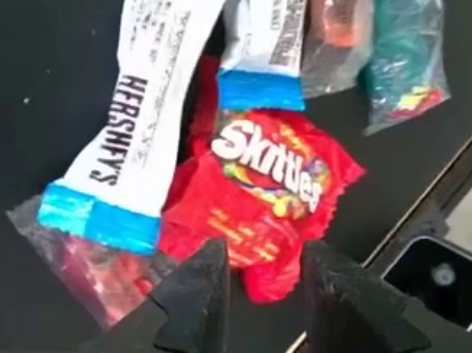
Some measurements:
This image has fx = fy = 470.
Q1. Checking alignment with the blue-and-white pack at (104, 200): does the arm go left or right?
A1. Left.

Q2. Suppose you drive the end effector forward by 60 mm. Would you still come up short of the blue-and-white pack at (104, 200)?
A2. No.

